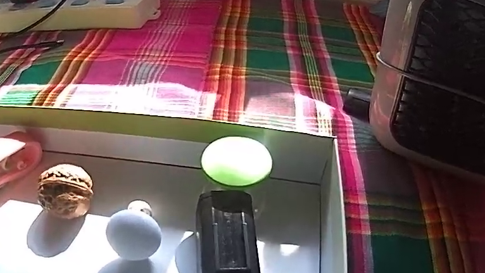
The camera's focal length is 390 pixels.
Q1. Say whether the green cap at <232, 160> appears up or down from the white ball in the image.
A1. Up.

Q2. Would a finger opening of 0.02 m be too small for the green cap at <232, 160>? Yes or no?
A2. Yes.

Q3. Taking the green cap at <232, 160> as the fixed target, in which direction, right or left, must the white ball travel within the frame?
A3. Right.

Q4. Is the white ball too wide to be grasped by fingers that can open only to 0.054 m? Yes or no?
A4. No.

